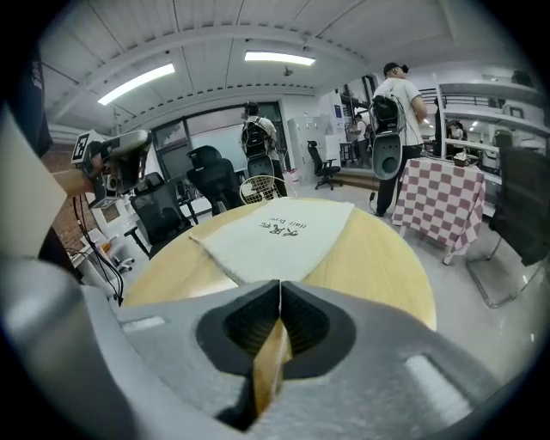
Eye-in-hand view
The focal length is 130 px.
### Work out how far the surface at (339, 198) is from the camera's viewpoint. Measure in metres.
2.26

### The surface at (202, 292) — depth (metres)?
0.19

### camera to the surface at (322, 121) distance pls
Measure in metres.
3.23

